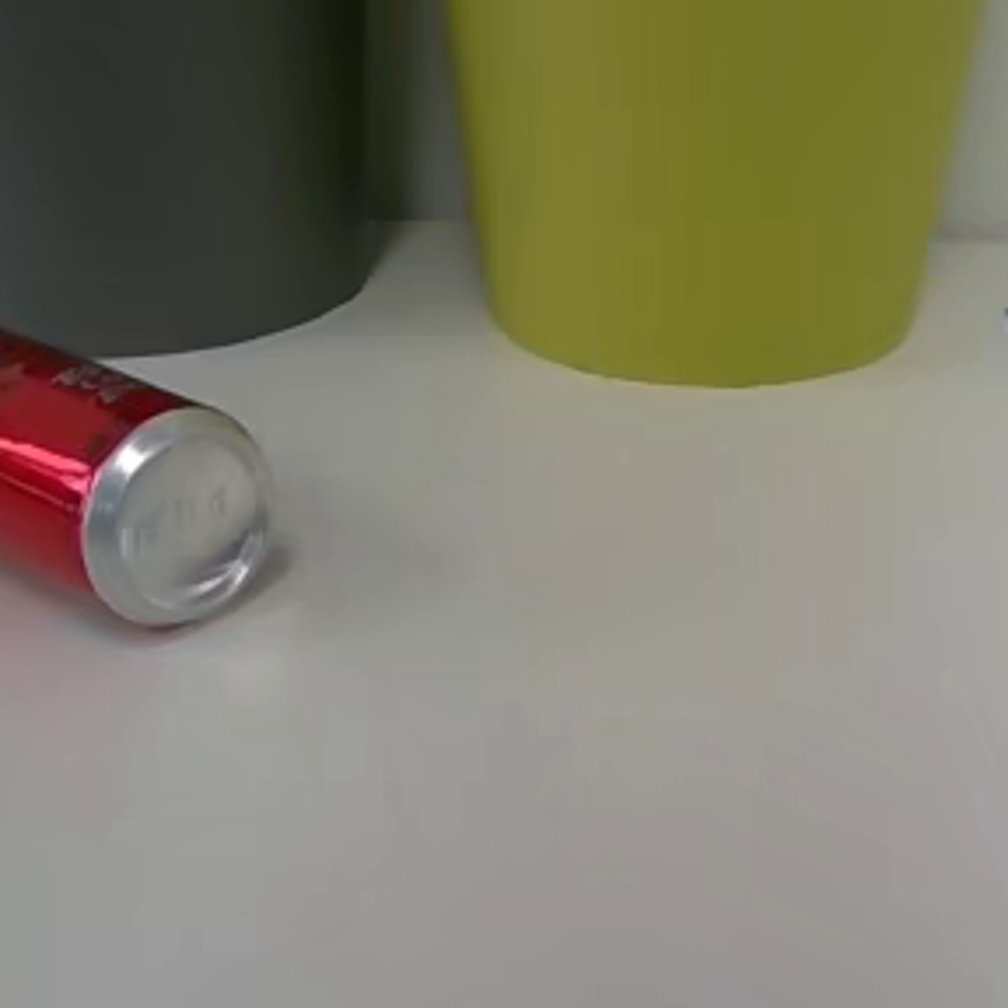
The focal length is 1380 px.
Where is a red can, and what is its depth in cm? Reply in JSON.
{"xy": [61, 470], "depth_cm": 30.2}
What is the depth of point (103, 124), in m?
0.415
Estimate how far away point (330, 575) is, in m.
0.350
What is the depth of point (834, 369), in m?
0.461
